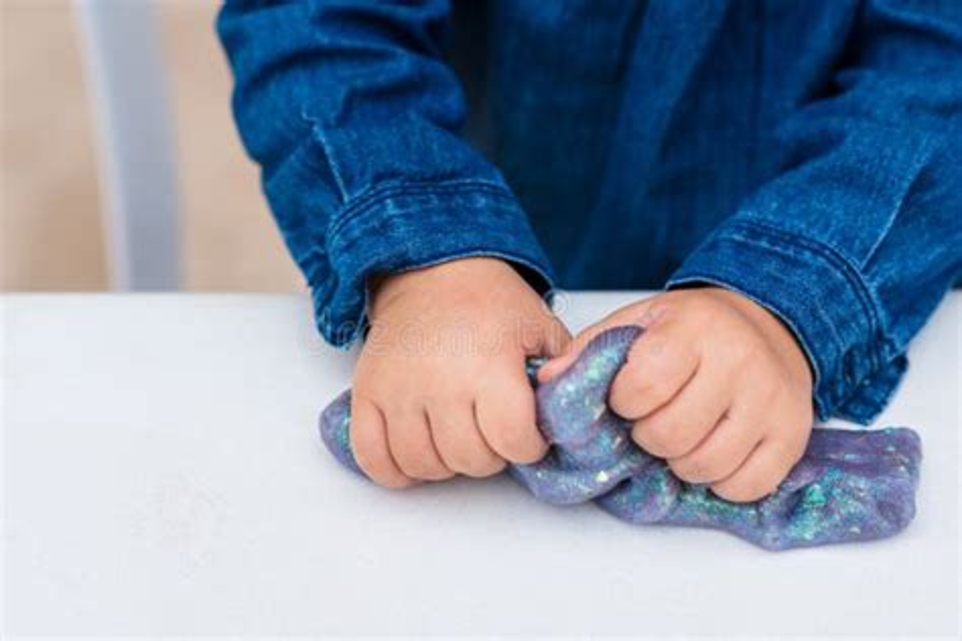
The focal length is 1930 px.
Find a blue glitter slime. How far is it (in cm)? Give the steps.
Location: (654, 493)
Edges: (329, 408), (914, 502)
Size in the image = √((914 − 329)² + (502 − 408)²) = 593 px
True size ≈ 18.4 cm
Distance = focal length × true size ÷ size in the image = 1930 × 18.4 ÷ 593 = 59.9 cm
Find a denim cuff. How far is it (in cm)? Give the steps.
Location: (415, 244)
Edges: (307, 278), (522, 211)
Size in the image = √((522 − 307)² + (278 − 211)²) = 225 px
True size ≈ 7.7 cm
Distance = focal length × true size ÷ size in the image = 1930 × 7.7 ÷ 225 = 66.0 cm
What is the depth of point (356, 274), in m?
0.649
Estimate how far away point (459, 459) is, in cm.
60.5
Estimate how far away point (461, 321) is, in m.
0.627
